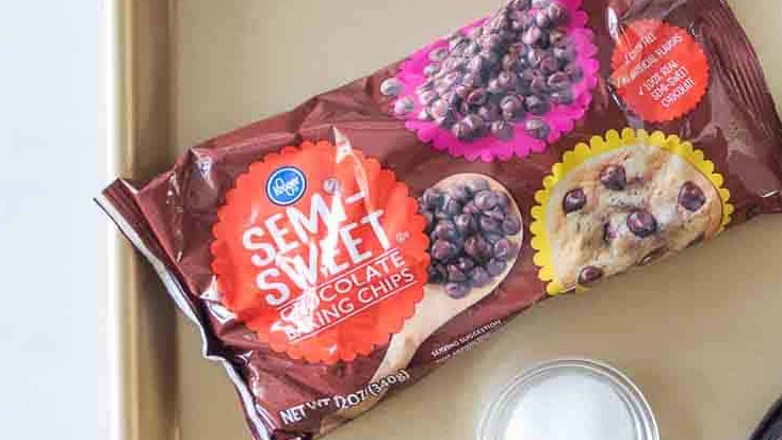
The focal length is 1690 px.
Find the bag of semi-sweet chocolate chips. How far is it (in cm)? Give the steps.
Location: (467, 181)
Opposite edges: (191, 313), (748, 43)
Size in pixels = √((748 − 191)² + (313 − 43)²) = 619 px
Actual size ≈ 20.1 cm
Distance = focal length × actual size / size in pixels = 1690 × 20.1 / 619 = 54.9 cm
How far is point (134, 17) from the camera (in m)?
0.56
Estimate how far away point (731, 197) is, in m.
0.56
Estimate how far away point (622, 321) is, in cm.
57.8
